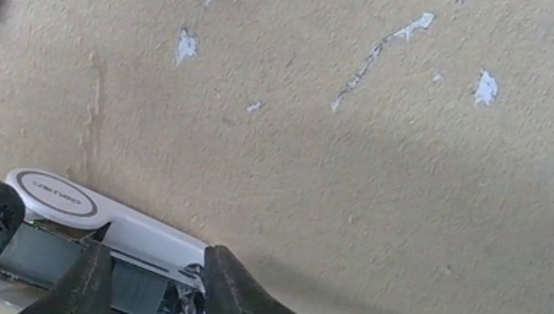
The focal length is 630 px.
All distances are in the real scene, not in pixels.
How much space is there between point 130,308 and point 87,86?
0.060 metres

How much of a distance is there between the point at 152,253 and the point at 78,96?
0.157 ft

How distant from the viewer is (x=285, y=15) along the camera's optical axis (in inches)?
6.11

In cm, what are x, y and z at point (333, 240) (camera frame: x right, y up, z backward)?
(1.4, -2.2, -16.8)

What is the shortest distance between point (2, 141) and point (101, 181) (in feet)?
0.103

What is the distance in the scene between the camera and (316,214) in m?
0.167

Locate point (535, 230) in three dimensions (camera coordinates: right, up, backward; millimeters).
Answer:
(61, -18, -164)

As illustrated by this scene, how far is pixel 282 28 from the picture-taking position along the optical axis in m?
0.156

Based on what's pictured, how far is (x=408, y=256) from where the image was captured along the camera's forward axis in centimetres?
16.8

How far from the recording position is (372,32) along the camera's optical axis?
0.508 feet

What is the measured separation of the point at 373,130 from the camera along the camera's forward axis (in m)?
0.160

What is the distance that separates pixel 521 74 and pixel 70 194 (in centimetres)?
11.0

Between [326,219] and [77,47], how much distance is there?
79mm

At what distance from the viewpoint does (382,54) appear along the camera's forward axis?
0.156 m

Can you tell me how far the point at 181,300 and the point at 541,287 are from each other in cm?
8.9

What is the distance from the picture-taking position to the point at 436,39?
0.506 feet

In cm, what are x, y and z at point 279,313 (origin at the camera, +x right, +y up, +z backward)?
(0.0, -2.5, -10.1)

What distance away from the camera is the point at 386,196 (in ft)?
0.539
